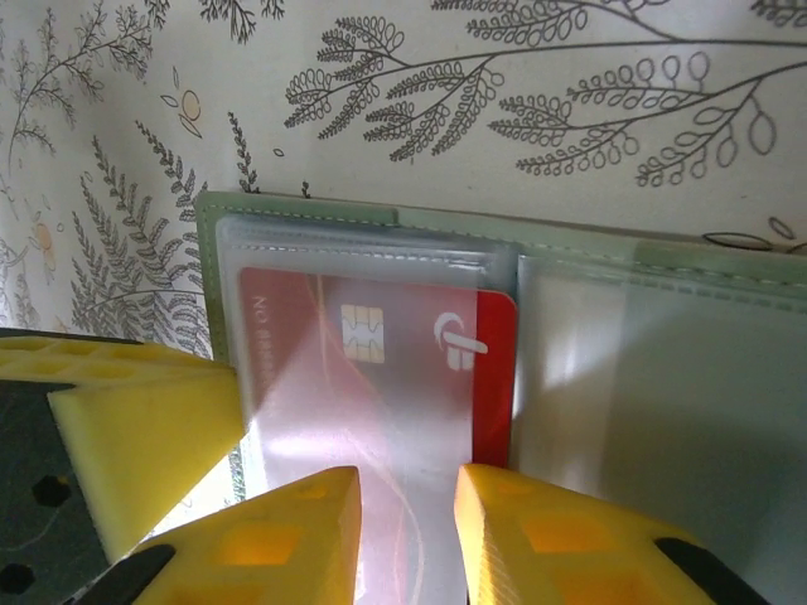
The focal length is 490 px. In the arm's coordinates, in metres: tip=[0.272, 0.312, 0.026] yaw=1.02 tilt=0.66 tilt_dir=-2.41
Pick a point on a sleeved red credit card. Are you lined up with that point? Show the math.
Sleeved red credit card: pixel (416, 347)
Going straight down, the gripper lands at: (442, 464)
Error right in the picture: about -0.006 m
Error up in the picture: about 0.025 m
Picture right, in the arm's axes = (cos(yaw), sin(yaw)) = (cos(1.02), sin(1.02)) = (0.523, 0.852)
Picture up, in the arm's axes = (-sin(yaw), cos(yaw)) = (-0.852, 0.523)
Move = error right * picture right + error up * picture up = -0.006 * (0.523, 0.852) + 0.025 * (-0.852, 0.523) = (-0.024, 0.008) m
Goal = tip + move = (0.272, 0.312) + (-0.024, 0.008) = (0.248, 0.320) m
Distance to move = sqrt((-0.024)^2 + 0.008^2) = 0.025 m
Lined up (within 0.02 m)? 0.025 >= 0.02, so no
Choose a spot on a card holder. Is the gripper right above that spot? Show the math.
Card holder: pixel (366, 212)
Going straight down, the gripper lands at: (442, 464)
Error right in the picture: about -0.019 m
Error up in the picture: about 0.050 m
Picture right, in the arm's axes = (cos(yaw), sin(yaw)) = (cos(1.02), sin(1.02)) = (0.523, 0.852)
Picture up, in the arm's axes = (-sin(yaw), cos(yaw)) = (-0.852, 0.523)
Move = error right * picture right + error up * picture up = -0.019 * (0.523, 0.852) + 0.050 * (-0.852, 0.523) = (-0.053, 0.010) m
Goal = tip + move = (0.272, 0.312) + (-0.053, 0.010) = (0.219, 0.322) m
Distance to move = sqrt((-0.053)^2 + 0.010^2) = 0.054 m
Lined up (within 0.02 m)? 0.054 >= 0.02, so no
